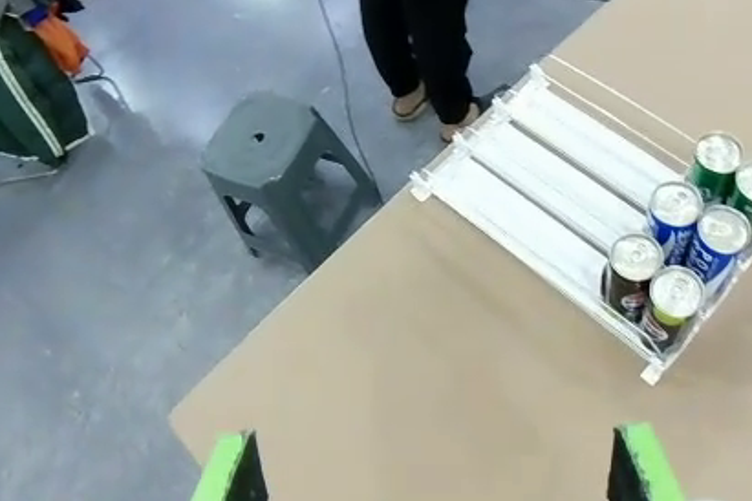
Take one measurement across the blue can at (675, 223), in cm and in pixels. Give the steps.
True span ≈ 4.6 cm
Edges: (648, 223), (696, 223)
Span in pixels = 696 - 648 = 48 px
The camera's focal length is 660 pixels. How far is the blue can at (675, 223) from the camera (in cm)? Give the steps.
Depth = focal length · true span / span in pixels = 660 · 4.6 / 48 = 63.2 cm
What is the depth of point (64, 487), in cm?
162.5
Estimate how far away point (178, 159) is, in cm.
213.6
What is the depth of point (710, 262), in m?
0.597
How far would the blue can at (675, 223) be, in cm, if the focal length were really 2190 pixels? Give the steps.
Depth = focal length · true span / span in pixels = 2190 · 4.6 / 48 = 209.9 cm
